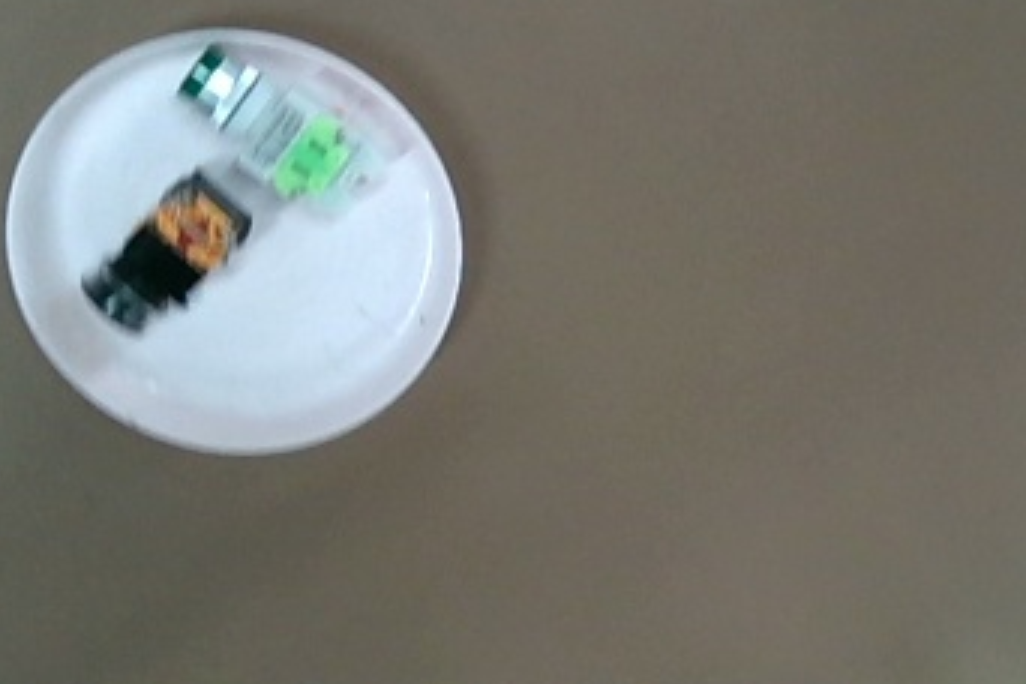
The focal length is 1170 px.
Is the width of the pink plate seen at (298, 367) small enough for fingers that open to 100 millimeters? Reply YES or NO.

NO

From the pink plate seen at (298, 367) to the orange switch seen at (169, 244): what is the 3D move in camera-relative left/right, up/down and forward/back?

Left by 42 millimeters; up by 54 millimeters; back by 46 millimeters

